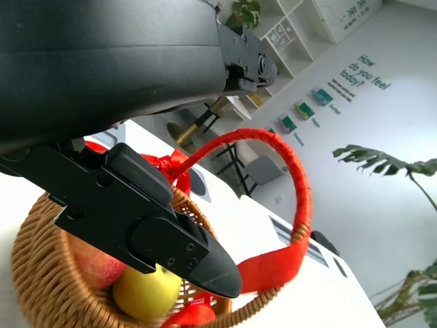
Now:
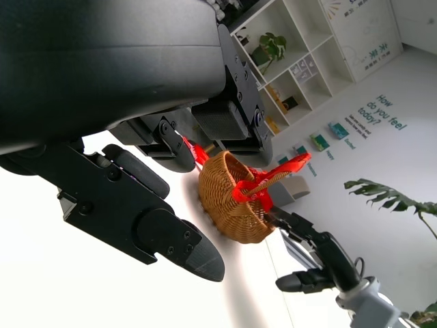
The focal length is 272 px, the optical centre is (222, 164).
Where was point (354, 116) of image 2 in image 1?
[337, 80]
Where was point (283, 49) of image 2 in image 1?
[257, 15]
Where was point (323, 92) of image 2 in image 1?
[303, 58]
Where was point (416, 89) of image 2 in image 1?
[398, 45]
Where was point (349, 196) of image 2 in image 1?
[338, 164]
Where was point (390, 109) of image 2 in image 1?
[373, 69]
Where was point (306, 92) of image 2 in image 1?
[286, 59]
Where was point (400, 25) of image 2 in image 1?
out of view
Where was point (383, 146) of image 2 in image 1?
[368, 108]
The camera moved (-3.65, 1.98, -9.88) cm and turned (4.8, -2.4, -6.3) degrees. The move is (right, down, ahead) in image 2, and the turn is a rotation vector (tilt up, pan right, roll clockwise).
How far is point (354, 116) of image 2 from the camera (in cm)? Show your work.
Same point in image 1: (337, 80)
Lens distortion: small
With the camera's turn undone = (337, 80) rotated by (-4.8, 2.4, 6.3) degrees = (356, 117)
Shift in x = 356 − 354 = 2 px, too small to triangulate
Estimated depth ≈ 336.7 cm
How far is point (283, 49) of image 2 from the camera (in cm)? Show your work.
Same point in image 1: (257, 15)
Lens distortion: small
With the camera's turn undone = (257, 15) rotated by (-4.8, 2.4, 6.3) degrees = (281, 48)
Shift in x = 281 − 283 = -2 px, too small to triangulate
Estimated depth ≈ 356.4 cm
